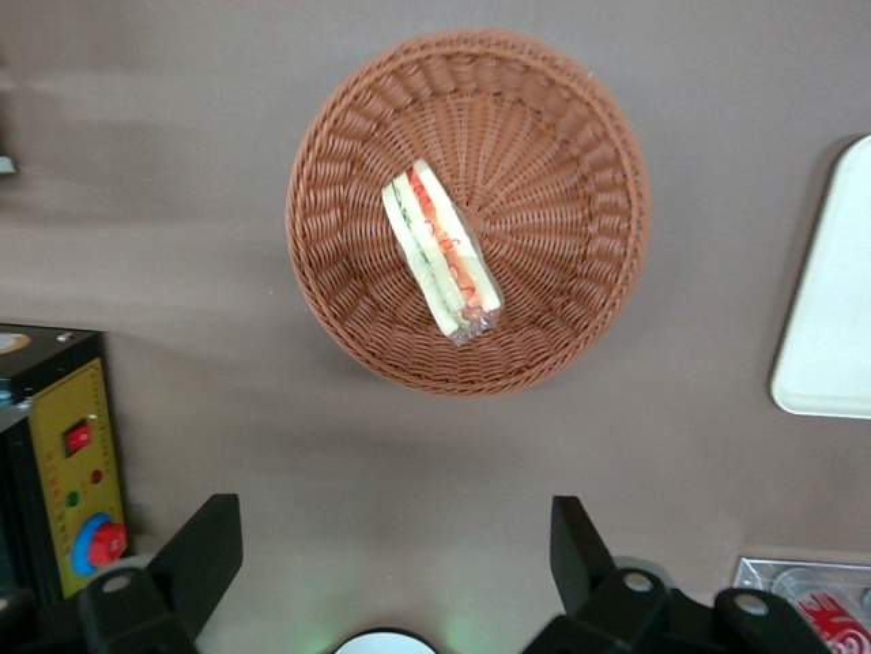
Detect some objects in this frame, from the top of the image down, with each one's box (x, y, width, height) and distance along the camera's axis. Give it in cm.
brown wicker basket: [286, 31, 363, 364]; 44.9 cm
white plastic tray: [772, 136, 99, 282]; 51.6 cm
wrapped sandwich: [382, 161, 120, 184]; 39.2 cm
black and yellow device: [0, 324, 127, 281]; 47.4 cm
clear plastic container: [735, 559, 136, 95]; 58.1 cm

